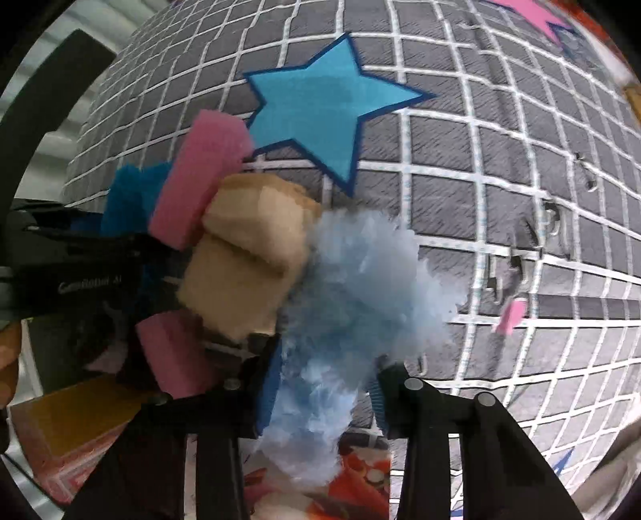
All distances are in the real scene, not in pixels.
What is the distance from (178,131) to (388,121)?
148mm

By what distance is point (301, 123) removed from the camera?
0.398 feet

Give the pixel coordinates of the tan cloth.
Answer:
(248, 251)

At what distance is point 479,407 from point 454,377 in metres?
0.054

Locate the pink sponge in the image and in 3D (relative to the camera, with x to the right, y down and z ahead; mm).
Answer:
(200,176), at (-54, -43, 94)

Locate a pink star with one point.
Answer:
[533, 15]

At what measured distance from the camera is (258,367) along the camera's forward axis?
0.092 m

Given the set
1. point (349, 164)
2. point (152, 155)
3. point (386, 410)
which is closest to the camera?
point (386, 410)

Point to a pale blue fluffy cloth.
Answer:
[360,280]

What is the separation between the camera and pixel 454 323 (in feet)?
0.358

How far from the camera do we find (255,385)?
8.2 cm

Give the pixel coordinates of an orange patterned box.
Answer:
(72, 424)

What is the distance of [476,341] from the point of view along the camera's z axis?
107 millimetres

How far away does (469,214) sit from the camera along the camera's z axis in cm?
10.5

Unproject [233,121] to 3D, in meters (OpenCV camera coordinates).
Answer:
(-0.041, -0.069, 0.092)

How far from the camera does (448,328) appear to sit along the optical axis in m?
0.110

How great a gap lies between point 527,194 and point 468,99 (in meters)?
0.064

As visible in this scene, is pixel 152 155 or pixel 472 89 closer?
pixel 472 89

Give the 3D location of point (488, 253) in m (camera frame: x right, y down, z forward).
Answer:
(0.083, -0.010, 0.104)

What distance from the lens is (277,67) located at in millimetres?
122

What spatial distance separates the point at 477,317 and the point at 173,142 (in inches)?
8.99

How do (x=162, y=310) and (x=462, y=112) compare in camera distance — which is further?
(x=162, y=310)
